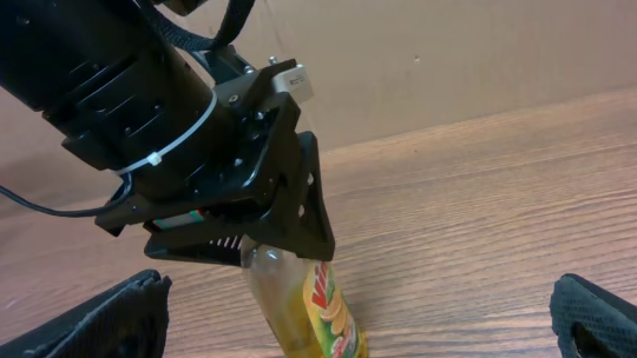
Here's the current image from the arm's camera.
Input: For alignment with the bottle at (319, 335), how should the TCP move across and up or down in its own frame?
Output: 3.2 centimeters left, 13.0 centimeters down
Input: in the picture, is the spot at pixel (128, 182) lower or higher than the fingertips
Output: higher
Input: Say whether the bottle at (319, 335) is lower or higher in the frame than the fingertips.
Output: lower
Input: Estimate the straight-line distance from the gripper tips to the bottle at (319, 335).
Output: ~16.5 centimeters
